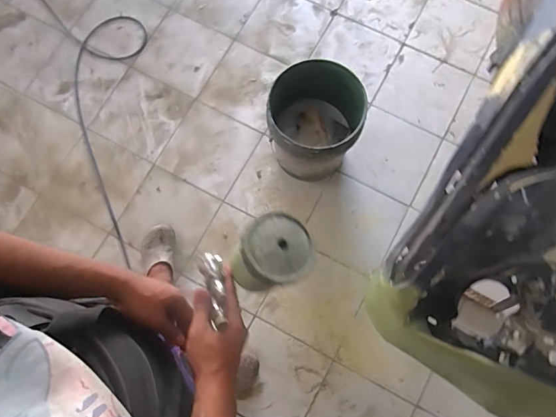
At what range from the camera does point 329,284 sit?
4.368 feet

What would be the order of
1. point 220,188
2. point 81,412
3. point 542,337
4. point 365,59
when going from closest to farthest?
point 81,412, point 542,337, point 220,188, point 365,59

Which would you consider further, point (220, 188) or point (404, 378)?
point (220, 188)

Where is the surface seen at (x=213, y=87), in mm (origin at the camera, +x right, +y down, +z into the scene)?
(-246, -455, 1551)

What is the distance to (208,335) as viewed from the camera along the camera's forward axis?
0.47 m

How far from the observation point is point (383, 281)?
66.2cm

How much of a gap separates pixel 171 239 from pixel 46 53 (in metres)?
0.95

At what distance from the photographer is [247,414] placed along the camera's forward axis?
121.7 cm

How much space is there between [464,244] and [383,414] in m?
0.96

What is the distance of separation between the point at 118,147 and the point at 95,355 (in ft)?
4.13

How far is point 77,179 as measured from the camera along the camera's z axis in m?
1.46

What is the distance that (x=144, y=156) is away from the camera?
1.46 metres

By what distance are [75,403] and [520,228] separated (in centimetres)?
50.1

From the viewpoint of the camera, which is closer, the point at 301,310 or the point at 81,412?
the point at 81,412

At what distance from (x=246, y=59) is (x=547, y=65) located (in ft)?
4.20

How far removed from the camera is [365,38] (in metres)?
1.65

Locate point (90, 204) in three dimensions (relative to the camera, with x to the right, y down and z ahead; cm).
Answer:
(-67.5, -1.3, 142.8)

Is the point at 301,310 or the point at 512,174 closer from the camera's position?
the point at 512,174

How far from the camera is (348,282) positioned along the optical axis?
4.360ft

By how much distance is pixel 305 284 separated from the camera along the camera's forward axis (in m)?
1.34

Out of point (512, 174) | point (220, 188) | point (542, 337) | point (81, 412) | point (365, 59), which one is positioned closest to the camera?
point (81, 412)

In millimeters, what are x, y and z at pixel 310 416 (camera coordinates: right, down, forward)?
(104, 667, 1230)

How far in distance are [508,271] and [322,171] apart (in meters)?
0.87
